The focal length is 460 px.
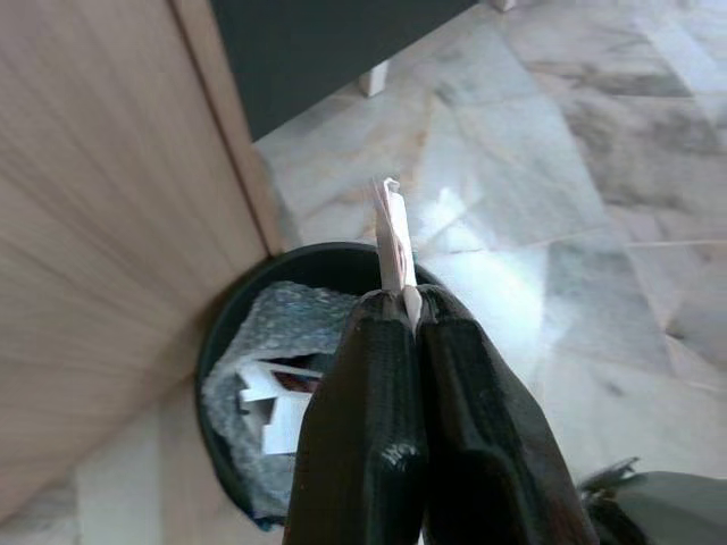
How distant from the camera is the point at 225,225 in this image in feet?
1.267

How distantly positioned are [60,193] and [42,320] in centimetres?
11.7

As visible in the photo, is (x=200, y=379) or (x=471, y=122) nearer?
(x=200, y=379)

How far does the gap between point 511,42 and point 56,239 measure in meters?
1.024

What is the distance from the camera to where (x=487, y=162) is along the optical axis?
0.910 meters

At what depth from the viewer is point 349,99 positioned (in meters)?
0.948

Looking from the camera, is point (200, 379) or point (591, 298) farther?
point (591, 298)

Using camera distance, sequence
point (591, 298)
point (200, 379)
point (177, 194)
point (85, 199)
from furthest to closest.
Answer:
1. point (591, 298)
2. point (200, 379)
3. point (177, 194)
4. point (85, 199)

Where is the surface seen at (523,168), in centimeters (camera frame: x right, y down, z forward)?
(30.6, -20.8, 90.9)

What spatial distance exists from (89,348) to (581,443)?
707 millimetres

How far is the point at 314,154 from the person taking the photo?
0.900m

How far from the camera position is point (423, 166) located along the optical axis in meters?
0.902

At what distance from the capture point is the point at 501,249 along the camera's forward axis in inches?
33.51

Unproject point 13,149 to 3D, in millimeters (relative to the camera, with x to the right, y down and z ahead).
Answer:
(-155, -55, 201)

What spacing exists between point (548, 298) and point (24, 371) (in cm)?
75.3

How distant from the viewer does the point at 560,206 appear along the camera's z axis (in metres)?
0.886

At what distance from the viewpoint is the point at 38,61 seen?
0.181 m
